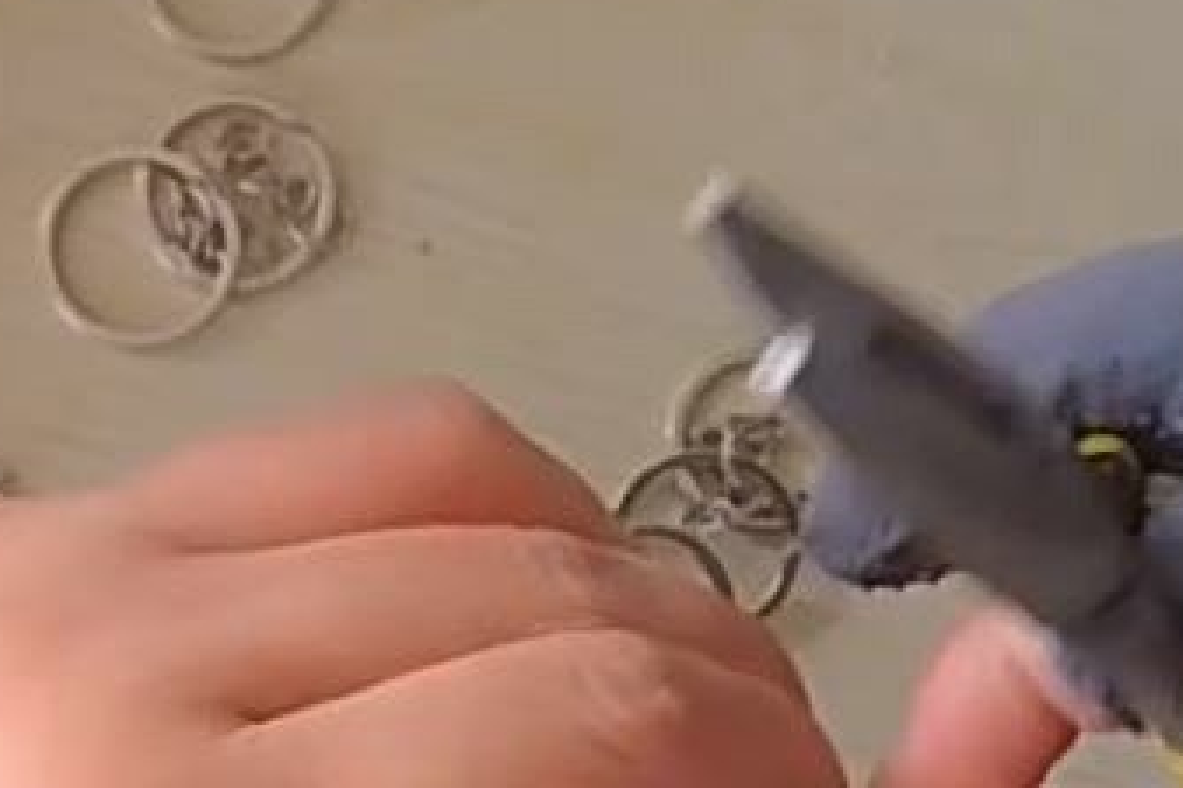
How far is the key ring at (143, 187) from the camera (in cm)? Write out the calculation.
Edge pixels: (144, 148), (144, 355)
Physical span ≈ 2.6 cm
Span in pixels = 355 - 148 = 207 px
Focal length ≈ 2160 px
Distance from the camera = focal length * physical span / span in pixels = 2160 * 2.6 / 207 = 27.1 cm
